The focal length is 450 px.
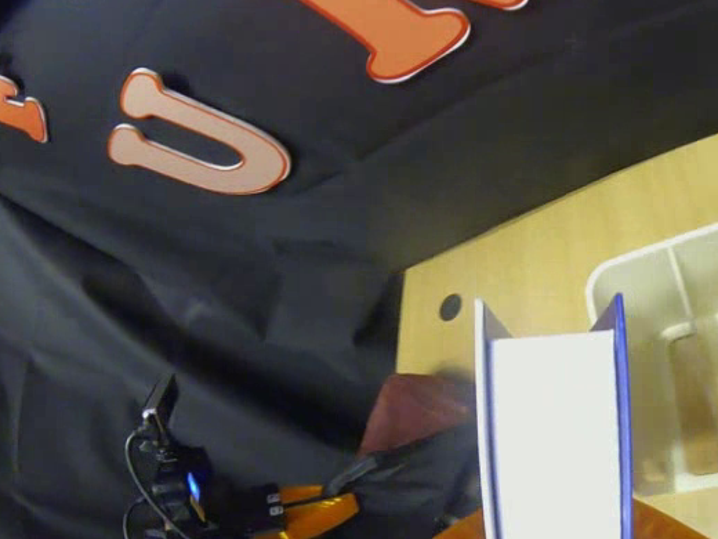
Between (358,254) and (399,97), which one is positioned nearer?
(399,97)

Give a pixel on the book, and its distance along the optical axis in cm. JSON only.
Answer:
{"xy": [554, 473], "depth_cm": 9.4}

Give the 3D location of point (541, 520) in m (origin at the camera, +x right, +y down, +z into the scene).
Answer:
(0.041, 0.074, 0.091)

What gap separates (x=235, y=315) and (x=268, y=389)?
0.628 feet

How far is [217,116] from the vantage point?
1.645 ft

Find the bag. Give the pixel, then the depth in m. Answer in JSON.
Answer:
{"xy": [412, 411], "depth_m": 0.576}

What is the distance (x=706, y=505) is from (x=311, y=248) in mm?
763

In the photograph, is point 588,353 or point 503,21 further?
point 503,21

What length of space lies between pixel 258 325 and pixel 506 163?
60.6 cm

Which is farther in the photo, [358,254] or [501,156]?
[358,254]

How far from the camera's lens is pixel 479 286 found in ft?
2.386

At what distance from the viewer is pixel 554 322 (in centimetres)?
57.0

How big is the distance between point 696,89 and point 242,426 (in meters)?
1.037

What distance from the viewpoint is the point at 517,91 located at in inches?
16.36

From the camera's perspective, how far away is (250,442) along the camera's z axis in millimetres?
912

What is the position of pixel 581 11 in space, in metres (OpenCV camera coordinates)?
(0.159, -0.265, 0.294)

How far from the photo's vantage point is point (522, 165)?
1.808 feet

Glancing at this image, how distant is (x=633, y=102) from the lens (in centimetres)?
39.9

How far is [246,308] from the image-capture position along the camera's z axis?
2.979 ft
